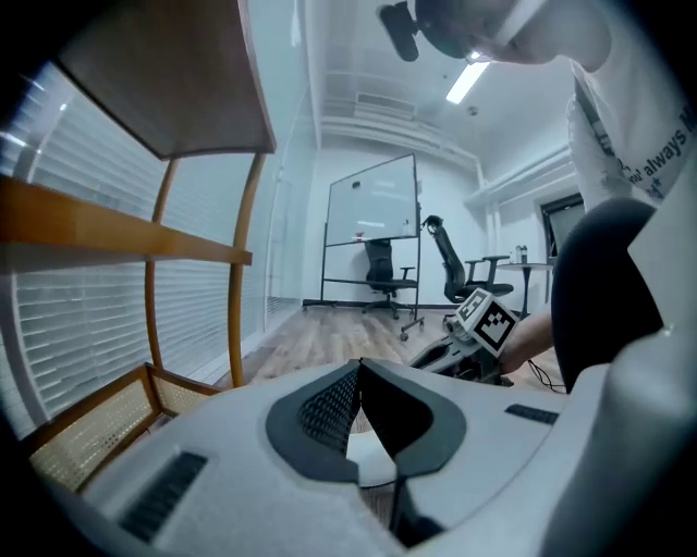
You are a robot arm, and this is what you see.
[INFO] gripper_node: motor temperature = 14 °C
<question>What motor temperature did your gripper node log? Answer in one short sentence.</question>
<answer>The logged motor temperature was 14 °C.</answer>
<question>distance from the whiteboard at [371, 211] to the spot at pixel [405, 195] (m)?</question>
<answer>They're about 0.40m apart.</answer>
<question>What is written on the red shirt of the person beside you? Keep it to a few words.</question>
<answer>The shirt is white; "always" is readable.</answer>
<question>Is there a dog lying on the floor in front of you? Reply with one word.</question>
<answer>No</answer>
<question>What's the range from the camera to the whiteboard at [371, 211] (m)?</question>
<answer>I'd estimate 1.69m.</answer>
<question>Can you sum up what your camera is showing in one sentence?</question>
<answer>A gripper is in the foreground of a bright room with a wooden rack on the left, a whiteboard on a stand and black office chairs at the back, and a person leaning in on the right next to another gripper with square black-and-white markers.</answer>
